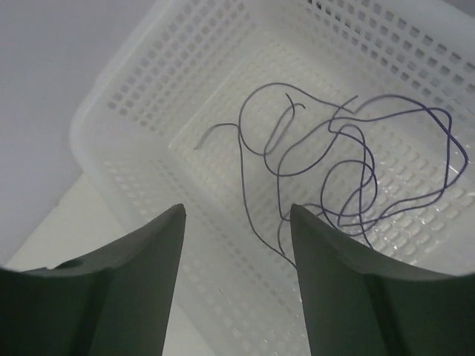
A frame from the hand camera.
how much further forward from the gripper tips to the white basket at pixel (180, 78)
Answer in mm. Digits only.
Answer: 198
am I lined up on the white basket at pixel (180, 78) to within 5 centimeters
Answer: Nope
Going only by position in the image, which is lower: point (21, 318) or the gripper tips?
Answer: Point (21, 318)
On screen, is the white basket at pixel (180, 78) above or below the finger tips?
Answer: Above
